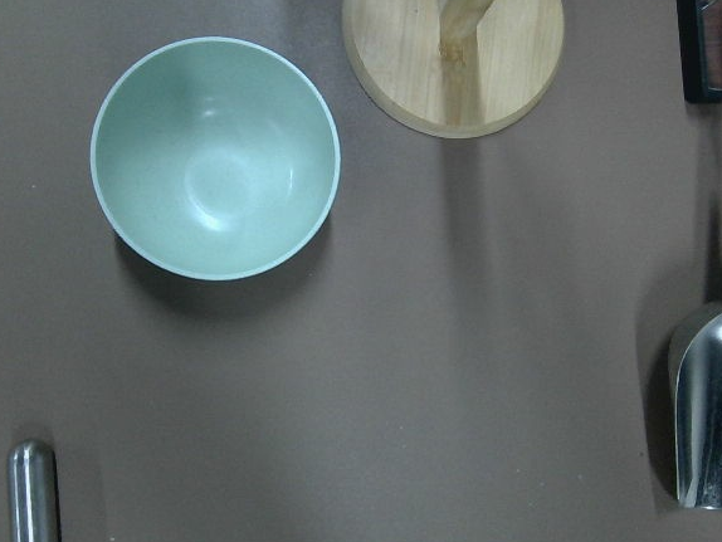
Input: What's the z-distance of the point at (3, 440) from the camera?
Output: The depth is 34.7 cm.
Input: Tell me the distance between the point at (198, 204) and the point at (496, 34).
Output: Close to 22.2 cm.
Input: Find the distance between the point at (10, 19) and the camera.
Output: Looks like 35.9 cm.
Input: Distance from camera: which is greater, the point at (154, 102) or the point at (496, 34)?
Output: Looks like the point at (496, 34).
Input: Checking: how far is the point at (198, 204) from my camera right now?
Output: 35.9 cm.
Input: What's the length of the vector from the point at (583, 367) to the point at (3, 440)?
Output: Just about 37.1 cm.
